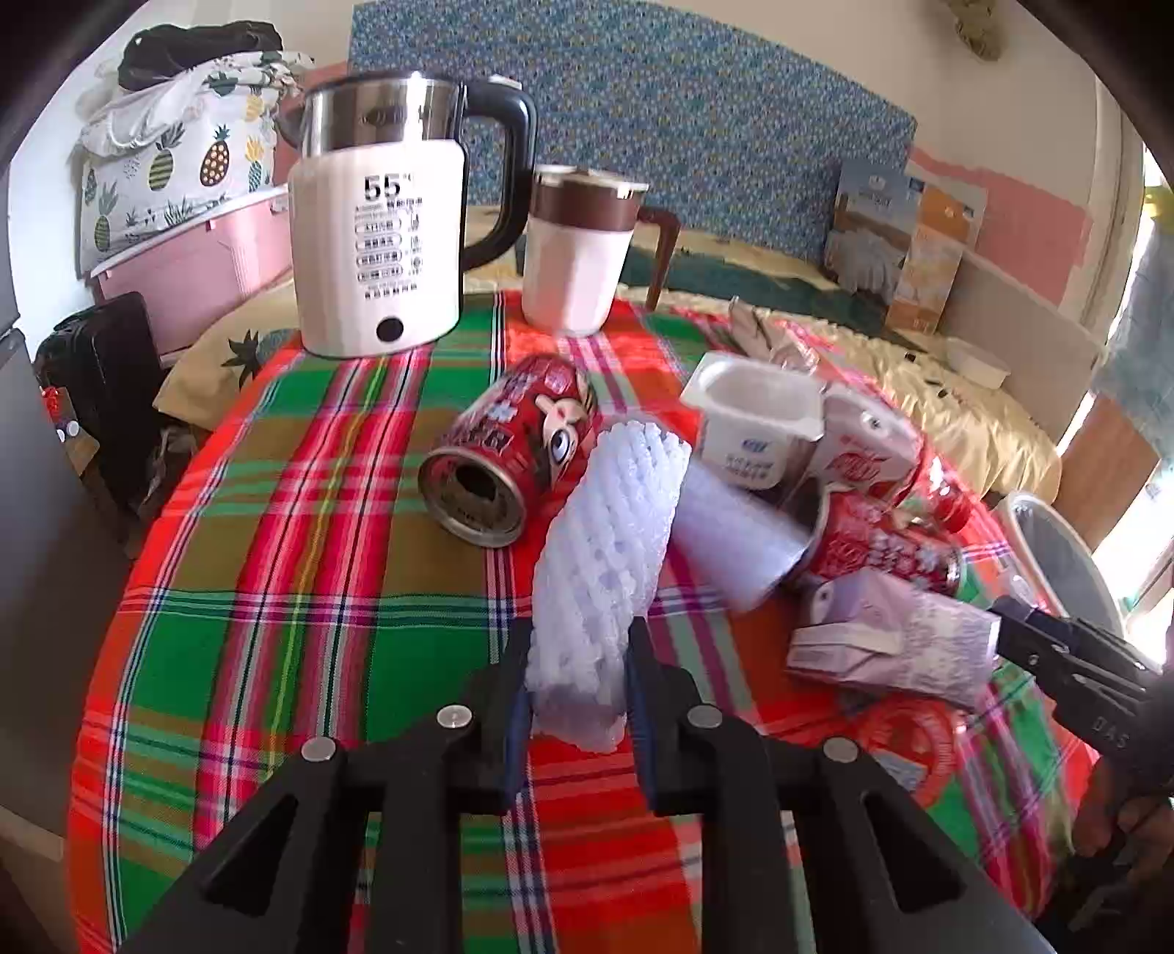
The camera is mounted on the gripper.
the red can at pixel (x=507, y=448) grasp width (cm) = 4.5
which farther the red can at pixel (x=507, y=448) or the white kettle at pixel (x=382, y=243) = white kettle
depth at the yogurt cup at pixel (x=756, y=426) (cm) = 17.1
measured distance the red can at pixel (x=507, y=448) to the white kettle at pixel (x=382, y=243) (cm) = 20.9
